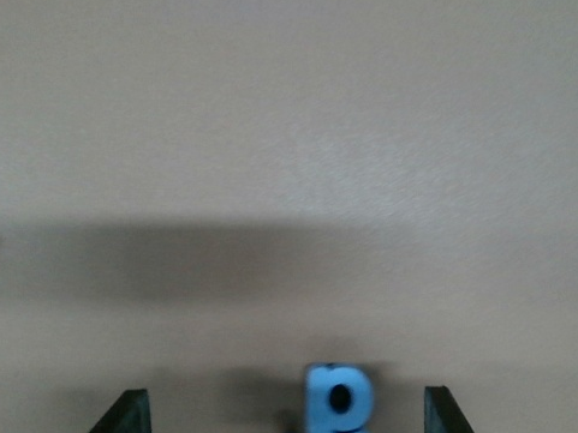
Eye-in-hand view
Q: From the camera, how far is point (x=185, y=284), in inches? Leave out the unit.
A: 6.9
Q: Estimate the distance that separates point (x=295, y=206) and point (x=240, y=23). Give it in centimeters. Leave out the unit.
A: 7.1
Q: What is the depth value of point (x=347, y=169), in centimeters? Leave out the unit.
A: 17.5
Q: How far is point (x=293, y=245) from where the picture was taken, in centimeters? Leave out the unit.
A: 17.5
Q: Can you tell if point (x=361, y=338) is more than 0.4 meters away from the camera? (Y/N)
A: N
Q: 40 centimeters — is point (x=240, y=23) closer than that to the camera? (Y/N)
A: Y
